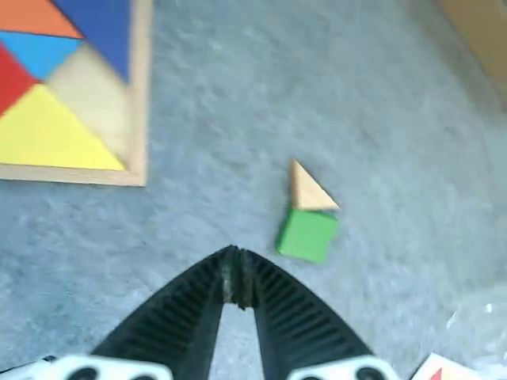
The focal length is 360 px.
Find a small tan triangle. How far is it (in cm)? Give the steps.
Position in the image: (310, 194)
Edge pixels: (291, 206), (317, 183)
Apparent size = sqrt((317 - 291)^2 + (206 - 183)^2) = 35 px
Actual size ≈ 2.5 cm
Depth = focal length * actual size / apparent size = 360 * 2.5 / 35 = 25.7 cm
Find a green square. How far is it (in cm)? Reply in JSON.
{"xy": [308, 233], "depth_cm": 25.4}
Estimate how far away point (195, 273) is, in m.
0.107
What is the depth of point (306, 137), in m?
0.247
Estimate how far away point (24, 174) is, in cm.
22.2
